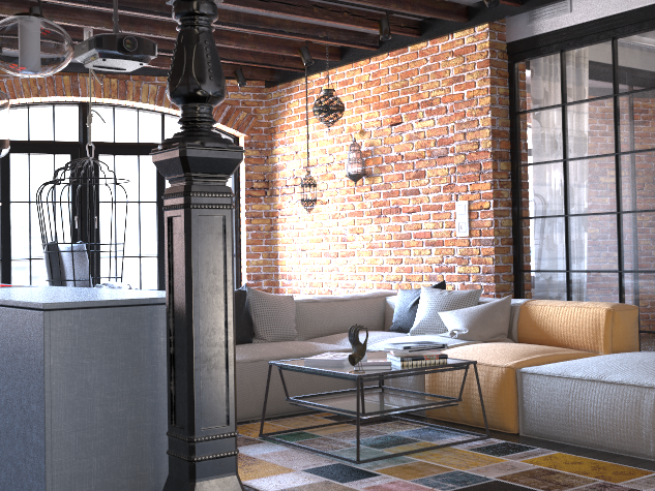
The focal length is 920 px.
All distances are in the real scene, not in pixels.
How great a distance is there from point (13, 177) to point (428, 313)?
135 ft

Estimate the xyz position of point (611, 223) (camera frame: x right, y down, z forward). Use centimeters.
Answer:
(182, -14, 584)

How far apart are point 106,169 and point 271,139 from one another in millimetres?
38014

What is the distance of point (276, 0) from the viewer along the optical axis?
6183mm

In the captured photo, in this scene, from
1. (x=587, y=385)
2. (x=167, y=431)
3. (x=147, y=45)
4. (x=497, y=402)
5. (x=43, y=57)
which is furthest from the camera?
(x=147, y=45)

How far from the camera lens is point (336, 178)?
312 inches

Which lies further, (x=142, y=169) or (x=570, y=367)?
(x=142, y=169)

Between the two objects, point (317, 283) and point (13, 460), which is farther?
point (317, 283)

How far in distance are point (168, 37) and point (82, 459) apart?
476 cm

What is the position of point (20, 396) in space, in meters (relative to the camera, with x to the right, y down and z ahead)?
(-0.92, 0.45, 2.78)

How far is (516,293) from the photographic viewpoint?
21.3 feet

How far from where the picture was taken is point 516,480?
3.79m

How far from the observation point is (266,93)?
8.82m

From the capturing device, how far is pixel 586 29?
595 cm

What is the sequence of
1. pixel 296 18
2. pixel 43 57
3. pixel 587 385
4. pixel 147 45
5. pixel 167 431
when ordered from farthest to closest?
pixel 296 18
pixel 147 45
pixel 587 385
pixel 43 57
pixel 167 431

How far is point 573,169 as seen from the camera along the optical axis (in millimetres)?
6080

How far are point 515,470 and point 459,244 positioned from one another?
2.91 metres

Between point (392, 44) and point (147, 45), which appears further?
point (392, 44)

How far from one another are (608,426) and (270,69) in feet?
17.5

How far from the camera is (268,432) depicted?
16.3 ft

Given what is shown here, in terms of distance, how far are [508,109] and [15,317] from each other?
4.51 metres

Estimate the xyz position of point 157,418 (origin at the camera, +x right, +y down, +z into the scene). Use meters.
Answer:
(-0.51, 0.52, 2.80)

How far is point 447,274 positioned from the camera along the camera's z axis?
681cm
